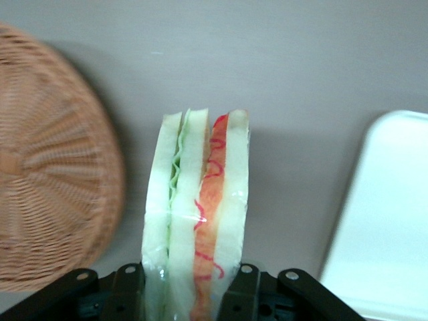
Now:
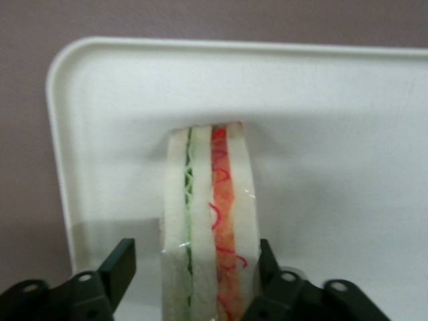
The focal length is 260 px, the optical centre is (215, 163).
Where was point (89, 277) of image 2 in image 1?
on the gripper
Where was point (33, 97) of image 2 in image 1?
[350, 133]
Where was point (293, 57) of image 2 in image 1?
out of view
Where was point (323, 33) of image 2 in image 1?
out of view
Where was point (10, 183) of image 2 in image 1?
[313, 179]
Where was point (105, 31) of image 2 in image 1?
[406, 104]
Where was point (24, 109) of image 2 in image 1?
[342, 139]
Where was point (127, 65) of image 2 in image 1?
[413, 125]
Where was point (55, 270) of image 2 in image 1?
[314, 236]
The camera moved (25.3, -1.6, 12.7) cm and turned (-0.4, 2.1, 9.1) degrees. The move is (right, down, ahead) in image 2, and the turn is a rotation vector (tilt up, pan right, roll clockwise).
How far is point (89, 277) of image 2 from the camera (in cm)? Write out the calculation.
Same point in image 1: it moves with the camera, so can't triangulate
Depth by eye ≈ 11.0 cm
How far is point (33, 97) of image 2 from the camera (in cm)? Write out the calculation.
Same point in image 1: (350, 133)
Lens distortion: small
Corrected for the turn = (350, 133) rotated by (0.4, -2.1, -9.1) degrees = (332, 112)
Shift in x = 332 - 33 = 299 px
Pixels from centre = 332 - 215 = 117 px
Depth = (focal length * move right - pixels from centre * move ahead) / shift = (260 * 25.3 - 117 * 12.7) / 299 = (6578 - 1485.9) / 299 = 5092.1 / 299 = 17.0 cm
